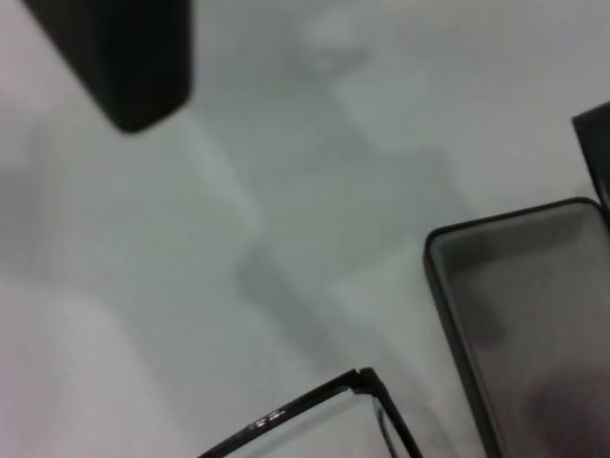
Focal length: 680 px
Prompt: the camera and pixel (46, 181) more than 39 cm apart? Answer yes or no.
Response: No

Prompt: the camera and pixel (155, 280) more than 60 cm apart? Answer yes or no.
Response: No

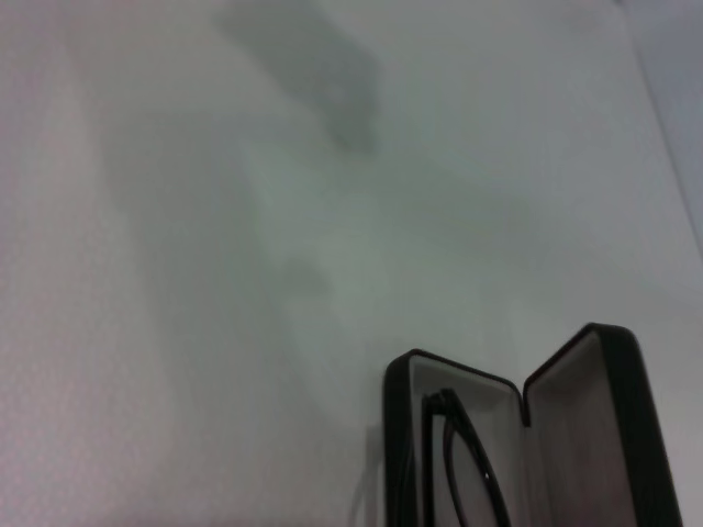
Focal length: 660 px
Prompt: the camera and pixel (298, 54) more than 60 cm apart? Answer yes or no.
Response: No

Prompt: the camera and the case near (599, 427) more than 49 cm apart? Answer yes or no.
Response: No

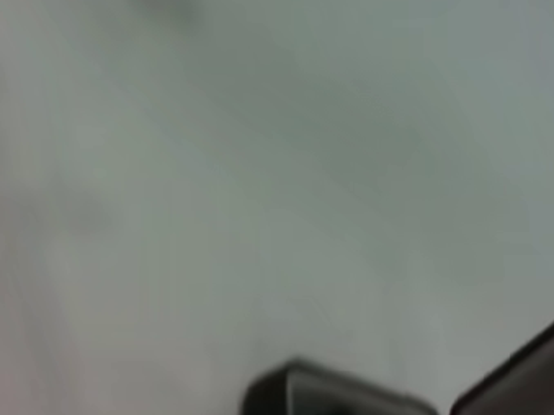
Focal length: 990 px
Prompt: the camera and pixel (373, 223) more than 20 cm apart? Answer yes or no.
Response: Yes

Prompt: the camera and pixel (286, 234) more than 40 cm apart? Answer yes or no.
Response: No

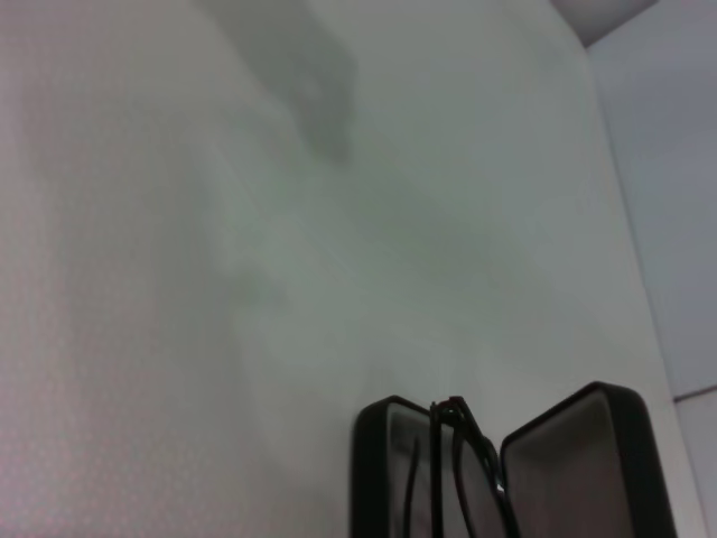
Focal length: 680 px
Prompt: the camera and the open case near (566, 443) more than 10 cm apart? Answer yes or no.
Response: Yes

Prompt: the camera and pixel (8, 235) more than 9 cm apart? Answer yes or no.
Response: Yes

